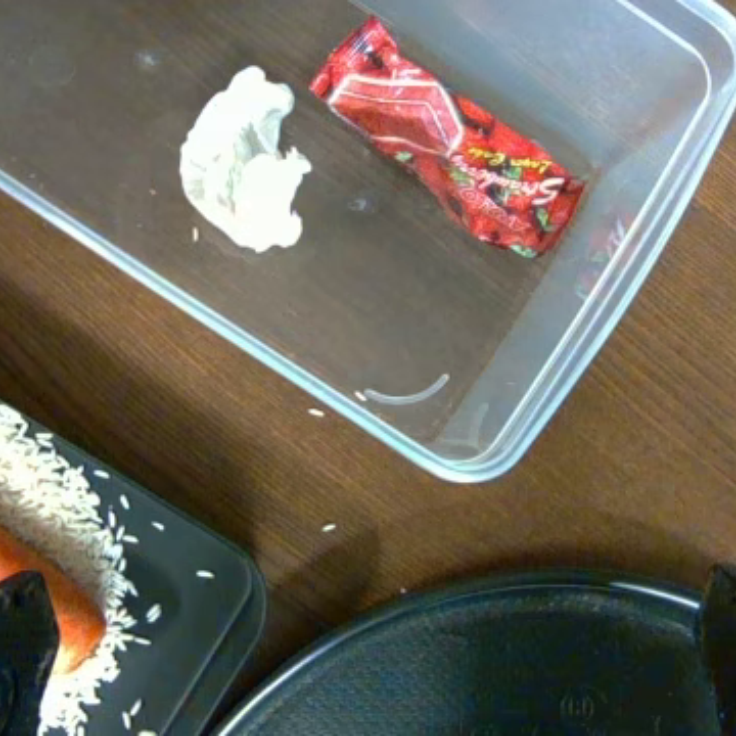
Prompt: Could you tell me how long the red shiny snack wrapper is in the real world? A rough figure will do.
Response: It comes to about 134 millimetres.

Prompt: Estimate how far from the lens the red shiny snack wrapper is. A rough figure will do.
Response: I'd say 304 millimetres.

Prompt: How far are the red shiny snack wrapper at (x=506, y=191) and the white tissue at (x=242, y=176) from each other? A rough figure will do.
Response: Estimated: 118 millimetres.

